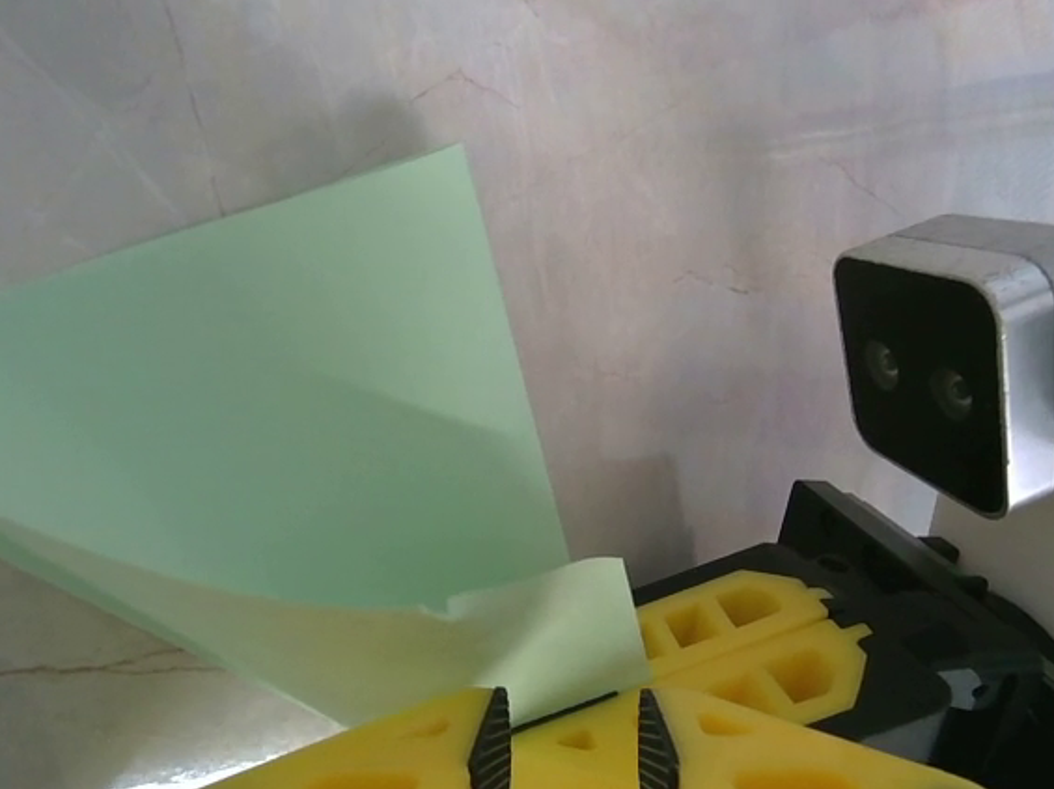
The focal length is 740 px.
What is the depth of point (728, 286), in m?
0.17
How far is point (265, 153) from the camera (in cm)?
9.0
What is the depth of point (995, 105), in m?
0.32
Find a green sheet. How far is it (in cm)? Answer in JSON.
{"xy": [262, 416], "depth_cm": 9.5}
